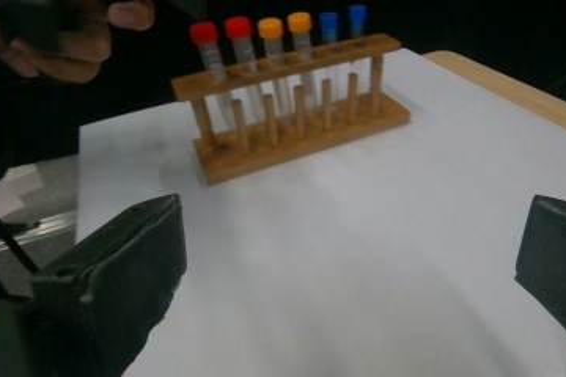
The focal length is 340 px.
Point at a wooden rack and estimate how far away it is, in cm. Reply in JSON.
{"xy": [241, 151], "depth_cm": 34.3}
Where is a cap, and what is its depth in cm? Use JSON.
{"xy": [238, 25], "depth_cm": 31.0}
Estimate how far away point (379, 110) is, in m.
0.40
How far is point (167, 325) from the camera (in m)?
0.23
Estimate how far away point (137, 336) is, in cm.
6.8
